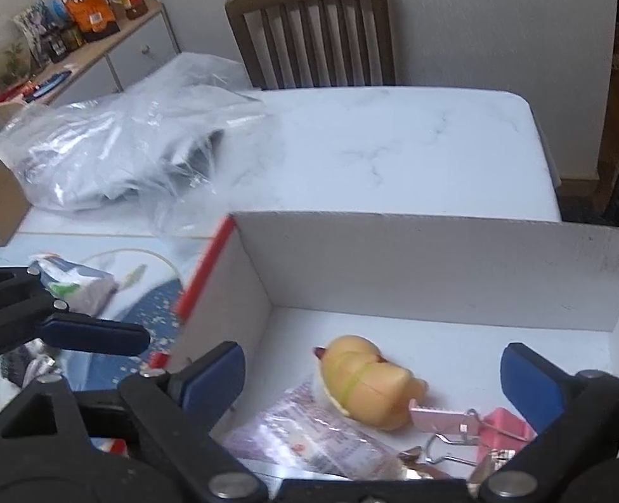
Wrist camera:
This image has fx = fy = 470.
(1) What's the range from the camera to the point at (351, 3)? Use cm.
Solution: 111.7 centimetres.
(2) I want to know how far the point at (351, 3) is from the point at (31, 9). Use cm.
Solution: 97.7 centimetres.
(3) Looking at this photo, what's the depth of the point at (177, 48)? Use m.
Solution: 1.376 metres.
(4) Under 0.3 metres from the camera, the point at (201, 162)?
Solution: Nope.
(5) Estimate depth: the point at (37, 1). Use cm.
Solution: 114.9 centimetres.
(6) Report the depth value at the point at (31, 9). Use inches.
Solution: 44.3 inches.
